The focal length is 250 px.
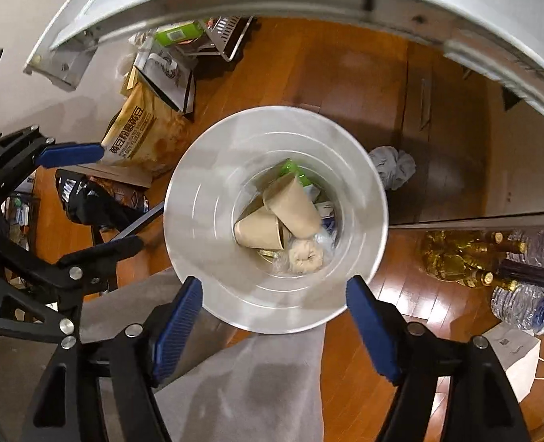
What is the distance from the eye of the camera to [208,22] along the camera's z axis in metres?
0.591

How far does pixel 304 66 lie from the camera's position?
0.787m

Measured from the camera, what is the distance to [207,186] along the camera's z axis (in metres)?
0.363

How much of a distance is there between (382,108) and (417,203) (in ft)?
1.531

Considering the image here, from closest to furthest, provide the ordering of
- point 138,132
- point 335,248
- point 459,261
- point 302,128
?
point 302,128 → point 335,248 → point 459,261 → point 138,132

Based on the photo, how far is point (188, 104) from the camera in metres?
0.801

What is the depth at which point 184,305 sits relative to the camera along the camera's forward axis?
0.295ft

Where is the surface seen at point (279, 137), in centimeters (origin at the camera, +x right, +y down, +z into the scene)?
(1.1, -11.7, 33.1)

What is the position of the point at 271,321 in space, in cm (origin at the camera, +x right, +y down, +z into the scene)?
(-0.1, 12.7, 29.0)

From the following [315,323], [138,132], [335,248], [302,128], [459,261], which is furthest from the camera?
[138,132]

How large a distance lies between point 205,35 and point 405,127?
2.303 feet

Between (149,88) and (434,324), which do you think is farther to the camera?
(434,324)

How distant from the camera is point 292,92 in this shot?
2.602ft

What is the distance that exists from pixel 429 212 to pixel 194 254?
380 mm

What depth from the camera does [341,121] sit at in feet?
2.468

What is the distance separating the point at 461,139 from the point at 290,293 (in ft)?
1.120

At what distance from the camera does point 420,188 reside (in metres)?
0.421

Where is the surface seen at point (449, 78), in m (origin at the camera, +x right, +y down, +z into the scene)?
(0.305, -0.247, 0.287)

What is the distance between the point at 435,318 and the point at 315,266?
1.956ft

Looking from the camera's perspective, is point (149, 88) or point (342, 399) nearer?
point (149, 88)

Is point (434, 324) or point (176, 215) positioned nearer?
point (176, 215)

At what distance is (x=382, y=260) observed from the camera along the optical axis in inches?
28.14

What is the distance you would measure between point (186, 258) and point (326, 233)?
0.240m
